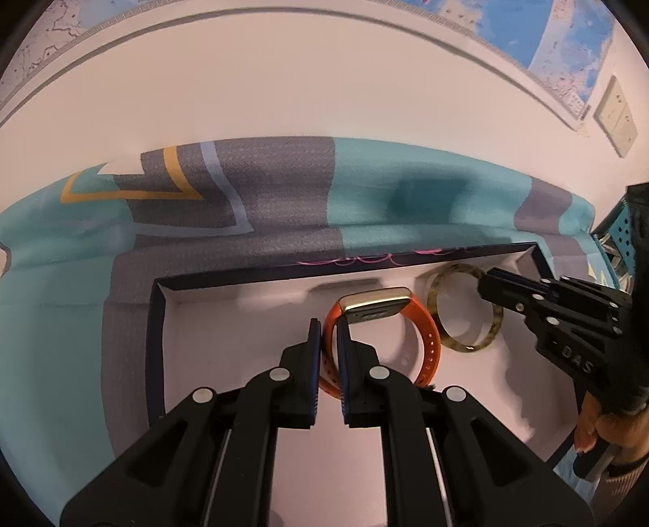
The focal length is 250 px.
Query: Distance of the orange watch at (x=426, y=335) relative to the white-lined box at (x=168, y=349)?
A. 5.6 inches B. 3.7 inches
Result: A
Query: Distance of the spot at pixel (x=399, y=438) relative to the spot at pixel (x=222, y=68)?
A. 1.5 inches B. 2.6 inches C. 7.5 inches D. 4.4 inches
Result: C
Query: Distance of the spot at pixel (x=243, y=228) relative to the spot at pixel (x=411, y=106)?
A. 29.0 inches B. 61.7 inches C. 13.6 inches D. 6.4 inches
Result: D
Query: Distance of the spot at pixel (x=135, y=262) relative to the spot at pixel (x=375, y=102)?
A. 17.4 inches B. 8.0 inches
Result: B
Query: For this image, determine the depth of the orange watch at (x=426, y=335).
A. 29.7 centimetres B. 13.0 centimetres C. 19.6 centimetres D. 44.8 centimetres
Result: B
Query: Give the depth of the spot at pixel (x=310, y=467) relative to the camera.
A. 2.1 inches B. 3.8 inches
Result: B
